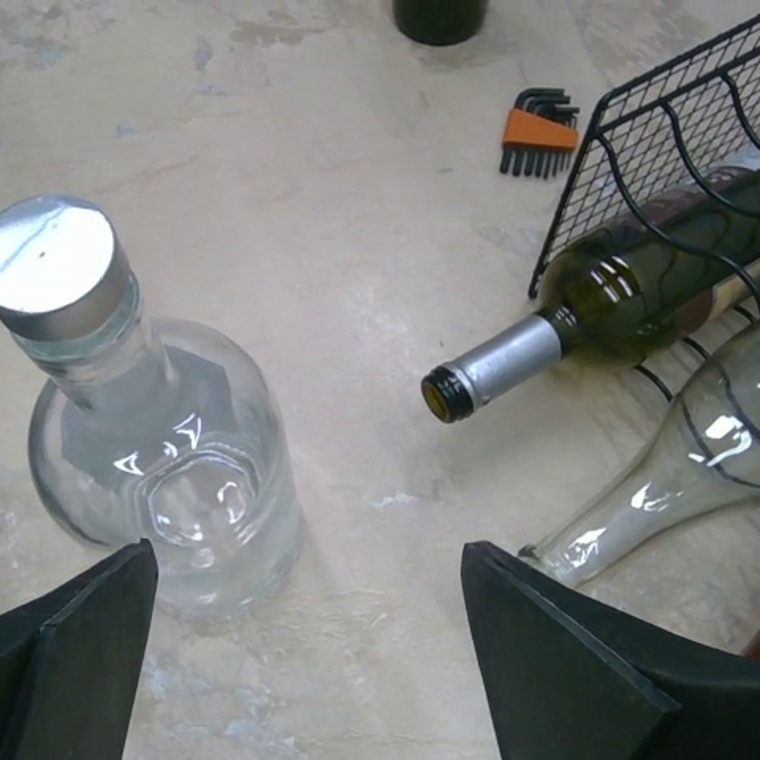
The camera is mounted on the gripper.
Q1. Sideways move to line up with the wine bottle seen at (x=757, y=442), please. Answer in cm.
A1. right: 20.2 cm

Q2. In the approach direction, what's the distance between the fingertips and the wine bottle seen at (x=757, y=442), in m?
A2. 0.126 m

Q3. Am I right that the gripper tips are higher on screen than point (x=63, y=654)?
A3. yes

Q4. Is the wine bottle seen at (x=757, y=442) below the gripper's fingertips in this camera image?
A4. no

